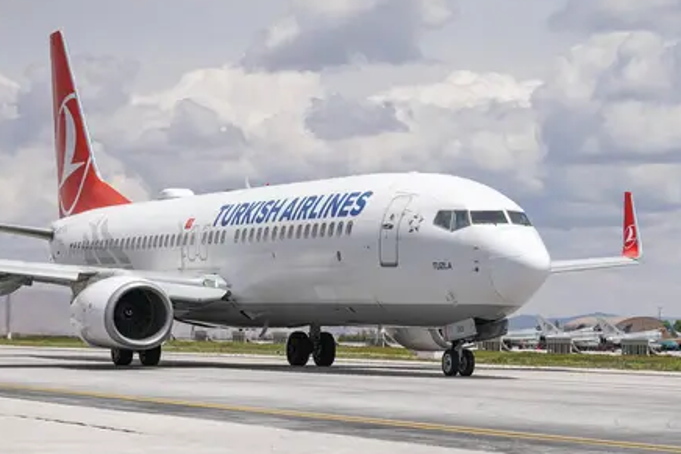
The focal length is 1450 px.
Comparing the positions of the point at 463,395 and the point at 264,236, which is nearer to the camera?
the point at 463,395

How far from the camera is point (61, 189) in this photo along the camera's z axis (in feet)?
171

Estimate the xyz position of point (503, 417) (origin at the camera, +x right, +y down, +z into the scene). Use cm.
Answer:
(207, 242, 1831)

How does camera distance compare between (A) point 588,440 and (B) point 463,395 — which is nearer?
(A) point 588,440

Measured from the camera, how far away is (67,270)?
37.8 m

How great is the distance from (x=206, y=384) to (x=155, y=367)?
1035 centimetres

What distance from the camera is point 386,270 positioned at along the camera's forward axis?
32361 millimetres

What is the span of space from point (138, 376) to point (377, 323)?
22.1 feet

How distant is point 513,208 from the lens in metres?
31.7

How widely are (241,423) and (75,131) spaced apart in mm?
36217

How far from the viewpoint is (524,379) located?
30.5 m

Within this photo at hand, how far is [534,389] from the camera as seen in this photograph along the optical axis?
25.7 m

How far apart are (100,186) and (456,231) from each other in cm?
2231

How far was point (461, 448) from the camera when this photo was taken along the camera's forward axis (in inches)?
549

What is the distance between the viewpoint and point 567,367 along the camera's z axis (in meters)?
43.6

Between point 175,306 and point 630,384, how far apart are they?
14.0 m

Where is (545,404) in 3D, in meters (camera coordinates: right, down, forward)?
(2.97, 2.57, 20.88)

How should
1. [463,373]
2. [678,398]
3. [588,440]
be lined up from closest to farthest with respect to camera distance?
[588,440] < [678,398] < [463,373]

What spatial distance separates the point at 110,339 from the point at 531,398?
577 inches

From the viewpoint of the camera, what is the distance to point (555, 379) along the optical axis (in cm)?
3099

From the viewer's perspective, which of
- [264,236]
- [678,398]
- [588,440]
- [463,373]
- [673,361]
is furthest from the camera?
[673,361]

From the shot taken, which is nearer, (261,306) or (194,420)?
(194,420)

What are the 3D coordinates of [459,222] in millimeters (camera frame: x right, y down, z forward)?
(2563, -100, 31015)
